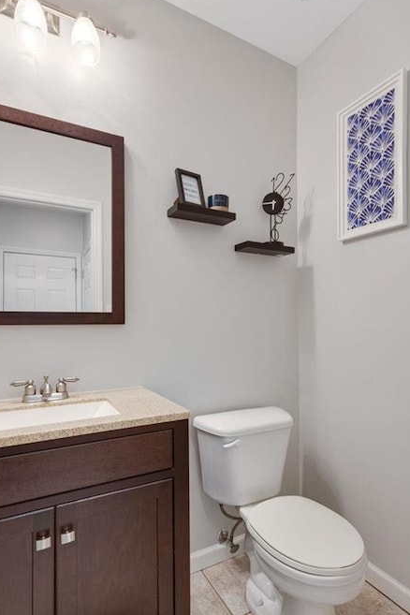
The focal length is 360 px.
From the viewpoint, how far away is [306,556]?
1.11 m

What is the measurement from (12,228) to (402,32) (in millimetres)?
1754

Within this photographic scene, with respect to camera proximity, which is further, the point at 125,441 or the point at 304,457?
the point at 304,457

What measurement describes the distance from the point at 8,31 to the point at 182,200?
0.85 meters

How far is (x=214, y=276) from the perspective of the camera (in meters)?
1.77

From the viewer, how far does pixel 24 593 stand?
88cm

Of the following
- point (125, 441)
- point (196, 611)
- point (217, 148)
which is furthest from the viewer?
point (217, 148)

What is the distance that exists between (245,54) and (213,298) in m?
1.28

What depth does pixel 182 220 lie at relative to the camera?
1.69m

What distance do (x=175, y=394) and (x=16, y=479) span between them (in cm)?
83

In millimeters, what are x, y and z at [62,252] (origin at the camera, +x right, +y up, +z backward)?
(-562, 212, -1432)

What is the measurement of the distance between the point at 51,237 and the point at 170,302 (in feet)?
1.82

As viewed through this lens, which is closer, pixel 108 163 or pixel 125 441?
pixel 125 441

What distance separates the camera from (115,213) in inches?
60.1

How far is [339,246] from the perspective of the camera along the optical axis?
179 centimetres

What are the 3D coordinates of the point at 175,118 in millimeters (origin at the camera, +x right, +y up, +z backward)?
(-135, 870, -1718)

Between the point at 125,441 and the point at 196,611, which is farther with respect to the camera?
the point at 196,611

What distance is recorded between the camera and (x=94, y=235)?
1491mm

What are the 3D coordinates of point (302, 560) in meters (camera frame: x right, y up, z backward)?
(0.32, -0.82, -1.09)

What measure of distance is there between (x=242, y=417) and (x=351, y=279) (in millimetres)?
848

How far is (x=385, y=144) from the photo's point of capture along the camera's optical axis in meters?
1.57

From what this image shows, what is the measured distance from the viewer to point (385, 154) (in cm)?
157

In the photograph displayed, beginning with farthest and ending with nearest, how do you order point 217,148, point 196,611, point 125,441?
point 217,148 > point 196,611 > point 125,441
